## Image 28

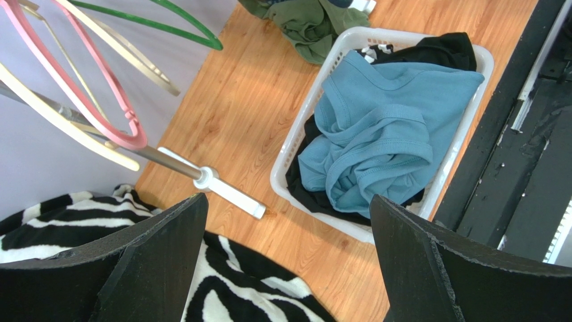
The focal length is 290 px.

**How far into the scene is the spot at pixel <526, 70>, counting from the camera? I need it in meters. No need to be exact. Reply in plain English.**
It's 0.51 metres away.

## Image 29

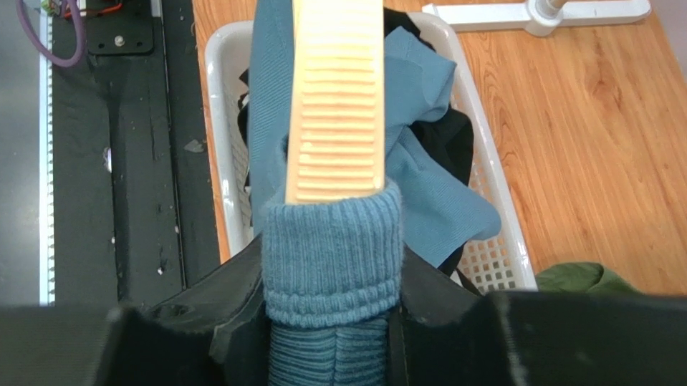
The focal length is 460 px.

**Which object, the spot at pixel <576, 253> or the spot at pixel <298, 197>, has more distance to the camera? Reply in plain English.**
The spot at pixel <576, 253>, I'd say.

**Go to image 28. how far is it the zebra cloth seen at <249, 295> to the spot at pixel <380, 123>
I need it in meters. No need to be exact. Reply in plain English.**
Straight line: 0.37 metres.

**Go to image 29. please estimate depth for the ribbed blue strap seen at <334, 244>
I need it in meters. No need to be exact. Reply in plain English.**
It's about 0.08 metres away.

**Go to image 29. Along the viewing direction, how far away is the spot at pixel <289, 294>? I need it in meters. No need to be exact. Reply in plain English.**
Around 0.08 metres.

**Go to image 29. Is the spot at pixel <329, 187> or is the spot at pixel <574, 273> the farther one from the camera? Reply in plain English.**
the spot at pixel <574, 273>

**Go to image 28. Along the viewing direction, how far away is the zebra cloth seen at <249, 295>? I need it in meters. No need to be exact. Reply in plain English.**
About 0.51 metres from the camera.

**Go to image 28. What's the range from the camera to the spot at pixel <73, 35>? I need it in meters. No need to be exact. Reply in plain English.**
The depth is 0.58 metres.

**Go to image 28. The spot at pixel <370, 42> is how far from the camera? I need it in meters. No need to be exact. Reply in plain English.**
Close to 0.54 metres.

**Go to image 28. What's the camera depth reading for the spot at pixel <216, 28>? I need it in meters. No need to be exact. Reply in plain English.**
Somewhere near 0.83 metres.

